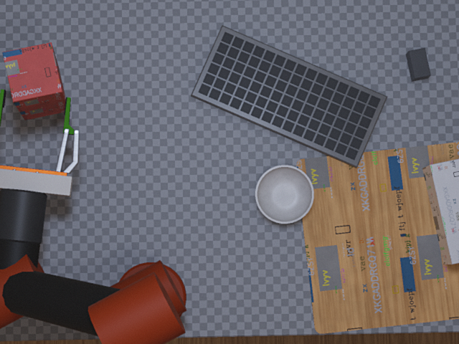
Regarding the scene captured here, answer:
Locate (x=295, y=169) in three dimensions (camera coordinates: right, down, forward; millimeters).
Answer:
(108, -4, 1690)

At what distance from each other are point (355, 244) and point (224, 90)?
0.334m

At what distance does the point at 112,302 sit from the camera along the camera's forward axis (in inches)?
51.05

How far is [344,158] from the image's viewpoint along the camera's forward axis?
170.4cm

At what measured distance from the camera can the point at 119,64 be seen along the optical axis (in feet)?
5.686

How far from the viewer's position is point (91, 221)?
5.610ft

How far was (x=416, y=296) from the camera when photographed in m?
1.698

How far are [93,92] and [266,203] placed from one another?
0.344 metres

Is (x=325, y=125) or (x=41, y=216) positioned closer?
(x=41, y=216)

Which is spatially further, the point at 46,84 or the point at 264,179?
the point at 264,179

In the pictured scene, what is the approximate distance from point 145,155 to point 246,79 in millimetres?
211

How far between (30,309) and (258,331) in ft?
1.371

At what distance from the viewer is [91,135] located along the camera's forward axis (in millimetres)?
1723

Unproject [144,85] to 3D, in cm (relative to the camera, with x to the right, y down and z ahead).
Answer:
(-14.3, -14.5, 173.0)

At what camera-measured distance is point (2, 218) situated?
1518 mm

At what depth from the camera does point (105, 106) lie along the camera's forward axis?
67.99 inches
